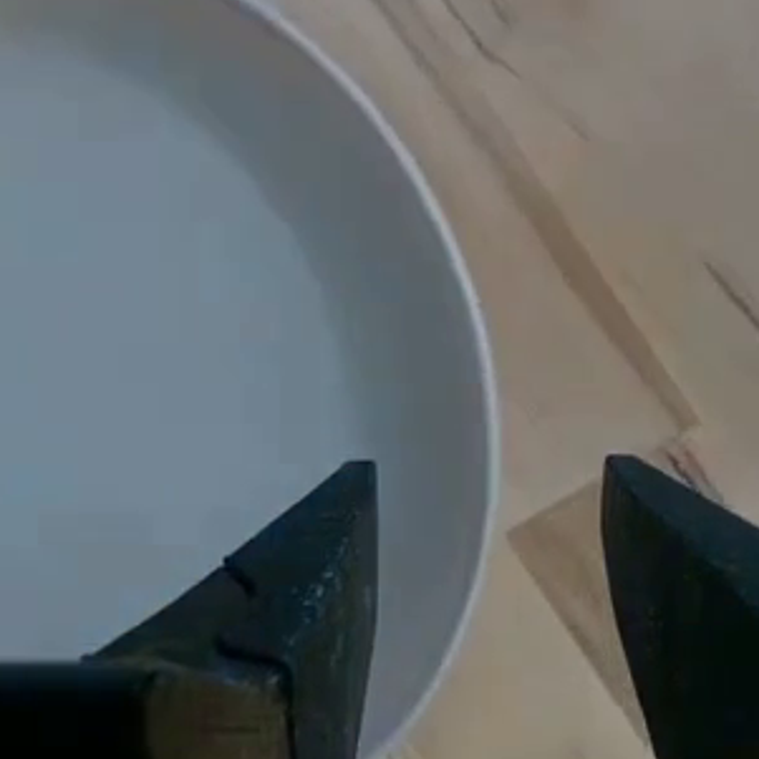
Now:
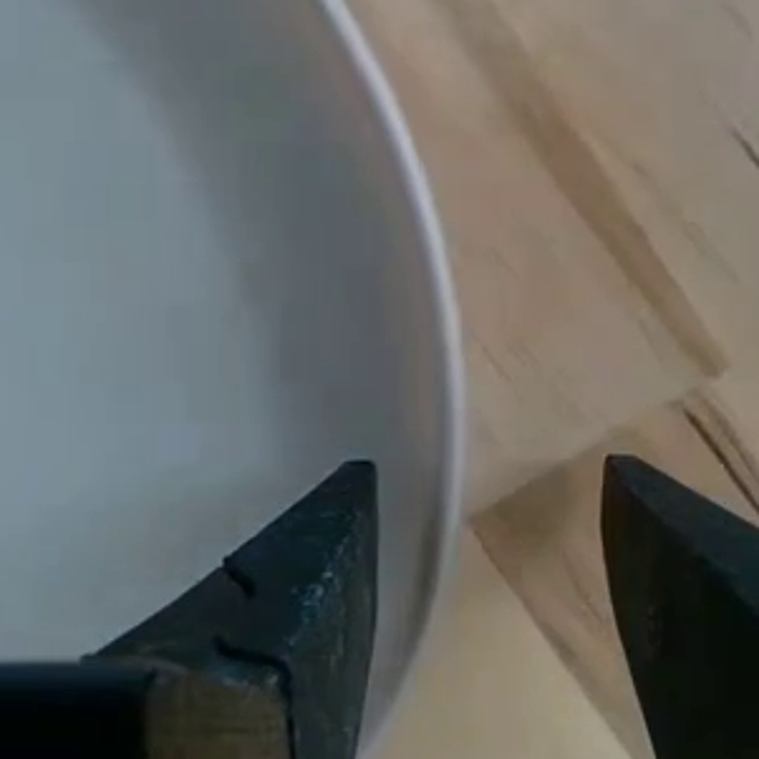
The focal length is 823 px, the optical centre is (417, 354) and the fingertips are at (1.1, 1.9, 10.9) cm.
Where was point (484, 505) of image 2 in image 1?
[516, 522]
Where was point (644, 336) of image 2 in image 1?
[635, 398]
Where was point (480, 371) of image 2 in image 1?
[513, 415]
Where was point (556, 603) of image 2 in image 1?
[573, 601]
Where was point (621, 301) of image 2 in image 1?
[618, 371]
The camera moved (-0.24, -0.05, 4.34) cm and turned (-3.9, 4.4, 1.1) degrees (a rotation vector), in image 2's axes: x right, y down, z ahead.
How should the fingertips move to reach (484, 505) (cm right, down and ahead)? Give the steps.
In image 1: (516, 522)
Lens distortion: small
With the camera's turn undone = (516, 522) rotated by (3.9, -4.4, -1.1) degrees = (454, 462)
Disparity in y = 462 - 505 = -43 px
Pixels from centre = 462 - 354 = 108 px
Depth = (focal length * move down - pixels from centre * move ahead) / disparity = (823 * (-0.05) - 108 * 4.34) / (-43) = (-41.15 - 468.72) / (-43) = -509.87 / (-43) = 11.9 cm
Right of the camera = (x - centre x) * depth / focal length = (484 - 417) * 11.9 / 823 = 1.0 cm
Down from the camera = (y - centre y) * depth / focal length = (505 - 354) * 11.9 / 823 = 2.2 cm
From the fingertips = (right, down, depth) - fingertips = (1.0, 2.2, 11.9) - (1.1, 1.9, 10.9) = (-0.1, 0.3, 1.0) cm
Is that point where the fingertips would close? maybe
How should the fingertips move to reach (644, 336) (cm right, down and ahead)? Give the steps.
In image 1: (635, 398)
Lens distortion: small
With the camera's turn undone = (635, 398) rotated by (3.9, -4.4, -1.1) degrees = (569, 338)
Disparity in x = 569 - 644 = -75 px
Pixels from centre = 569 - 417 = 152 px
Depth = (focal length * move right - pixels from centre * move ahead) / disparity = (823 * (-0.24) - 152 * 4.34) / (-75) = (-197.52 - 659.68) / (-75) = -857.2 / (-75) = 11.4 cm
Right of the camera = (x - centre x) * depth / focal length = (644 - 417) * 11.4 / 823 = 3.1 cm
Down from the camera = (y - centre y) * depth / focal length = (336 - 354) * 11.4 / 823 = -0.2 cm
From the fingertips = (right, down, depth) - fingertips = (3.1, -0.2, 11.4) - (1.1, 1.9, 10.9) = (2.0, -2.1, 0.5) cm
Is that point where the fingertips would close? no
